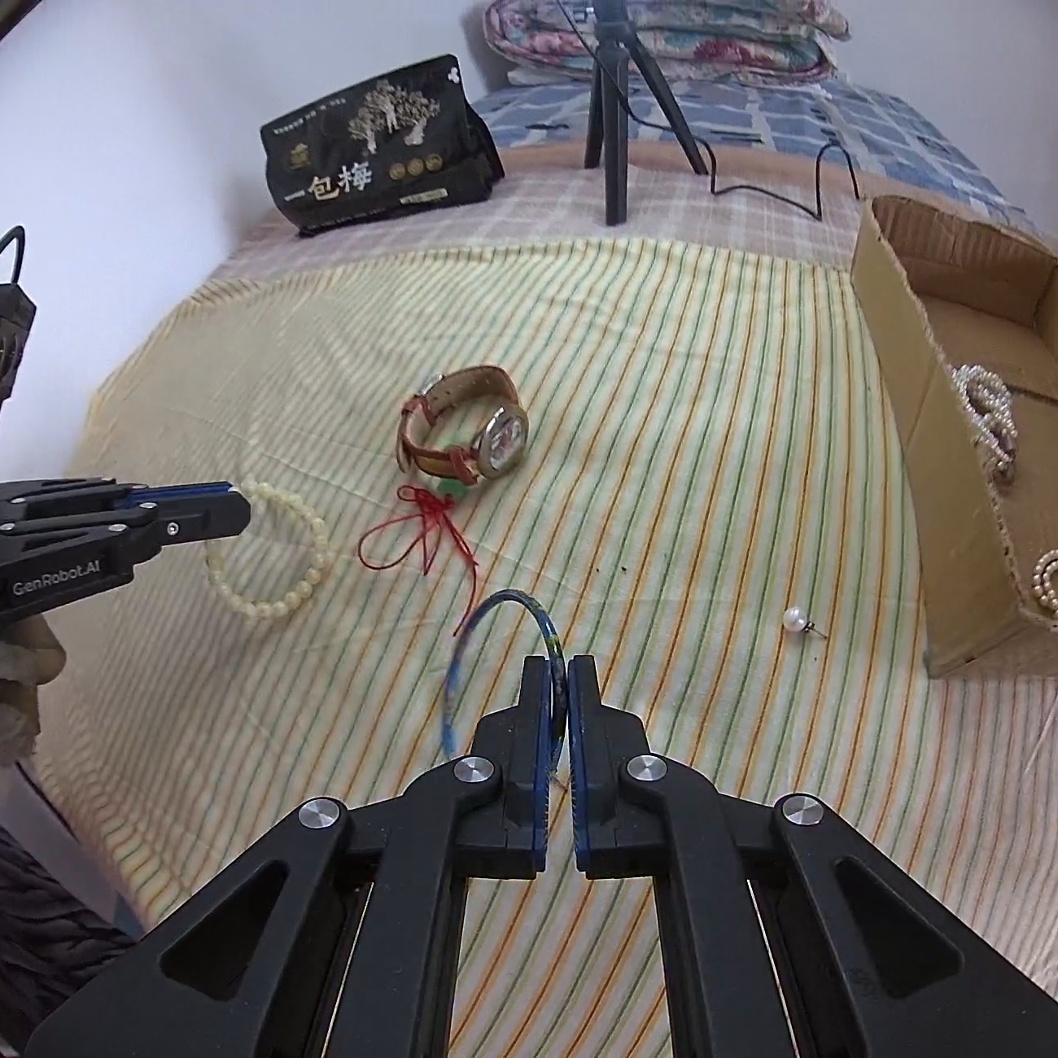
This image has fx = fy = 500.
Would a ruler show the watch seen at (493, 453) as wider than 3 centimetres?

yes

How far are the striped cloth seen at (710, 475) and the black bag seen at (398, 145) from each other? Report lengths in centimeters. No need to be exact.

about 41 centimetres

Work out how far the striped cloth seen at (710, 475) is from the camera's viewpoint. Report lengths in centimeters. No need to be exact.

about 19 centimetres

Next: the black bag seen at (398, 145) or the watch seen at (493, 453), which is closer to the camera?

the watch

